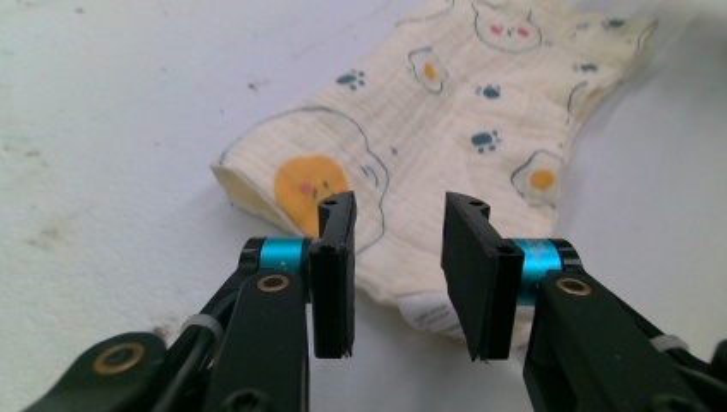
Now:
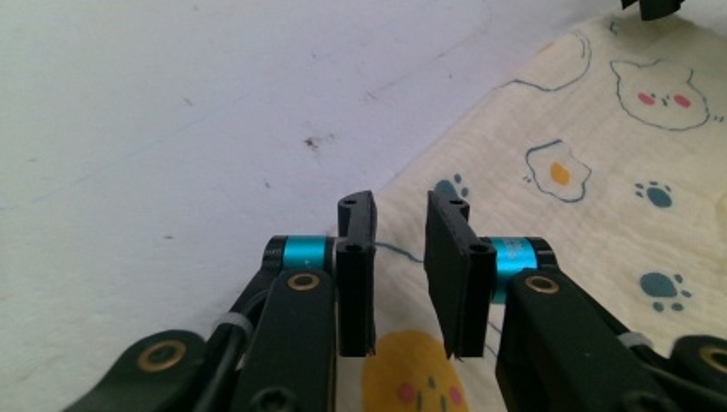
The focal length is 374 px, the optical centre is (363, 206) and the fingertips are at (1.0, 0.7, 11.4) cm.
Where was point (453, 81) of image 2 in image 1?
[358, 41]
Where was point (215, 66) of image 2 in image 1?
[181, 47]
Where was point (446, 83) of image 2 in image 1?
[352, 43]
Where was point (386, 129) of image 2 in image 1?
[307, 74]
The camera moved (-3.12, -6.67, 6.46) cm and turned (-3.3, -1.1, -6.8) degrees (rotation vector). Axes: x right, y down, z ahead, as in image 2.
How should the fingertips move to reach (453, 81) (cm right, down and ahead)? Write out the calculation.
In image 1: (358, 41)
Lens distortion: small
Corrected for the turn = (358, 41) rotated by (3.3, 1.1, 6.8) degrees = (387, 16)
Shift in x = 387 - 453 = -66 px
Pixels from centre = 387 - 363 = 24 px
Depth = (focal length * move right - pixels from centre * move ahead) / shift = (374 * (-3.12) - 24 * 6.46) / (-66) = (-1166.88 - 155.04) / (-66) = -1321.92 / (-66) = 20.0 cm
Right of the camera = (x - centre x) * depth / focal length = (453 - 363) * 20.0 / 374 = 4.8 cm
Down from the camera = (y - centre y) * depth / focal length = (81 - 206) * 20.0 / 374 = -6.7 cm
Offset = (right, down, depth) - fingertips = (4.8, -6.7, 20.0) - (1.0, 0.7, 11.4) = (3.8, -7.4, 8.6) cm
If I closed now, would that point be between the fingertips? no
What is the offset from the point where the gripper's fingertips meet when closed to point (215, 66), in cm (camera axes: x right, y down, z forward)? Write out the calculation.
In image 1: (181, 47)
Lens distortion: small
Corrected for the turn = (181, 47) rotated by (3.3, 1.1, 6.8) degrees = (206, 2)
Shift in y = 2 - 66 = -64 px
Pixels from centre = 2 - 206 = -204 px
Depth = (focal length * move down - pixels from centre * move ahead) / shift = (374 * (-6.67) - (-204) * 6.46) / (-64) = (-2494.58 - (-1317.84)) / (-64) = -1176.74 / (-64) = 18.4 cm
Right of the camera = (x - centre x) * depth / focal length = (215 - 363) * 18.4 / 374 = -7.3 cm
Down from the camera = (y - centre y) * depth / focal length = (66 - 206) * 18.4 / 374 = -6.9 cm
Offset = (right, down, depth) - fingertips = (-7.3, -6.9, 18.4) - (1.0, 0.7, 11.4) = (-8.3, -7.6, 7.0) cm
If I closed now, would that point be between the fingertips? no
